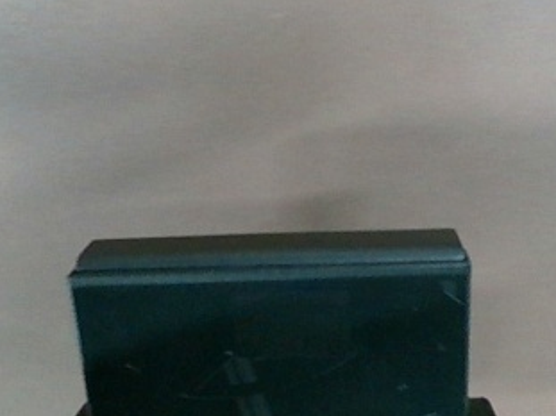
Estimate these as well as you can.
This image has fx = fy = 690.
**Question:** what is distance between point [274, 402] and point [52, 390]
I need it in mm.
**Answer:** They're about 114 millimetres apart.

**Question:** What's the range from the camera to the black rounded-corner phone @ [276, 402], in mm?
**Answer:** 129 millimetres.

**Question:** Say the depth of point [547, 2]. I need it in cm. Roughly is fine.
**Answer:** 16 centimetres from the camera.

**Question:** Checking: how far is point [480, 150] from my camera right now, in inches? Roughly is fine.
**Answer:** Roughly 7 inches from the viewpoint.

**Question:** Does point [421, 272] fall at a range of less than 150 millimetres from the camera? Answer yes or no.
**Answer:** yes

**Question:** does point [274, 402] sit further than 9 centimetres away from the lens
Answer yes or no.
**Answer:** yes

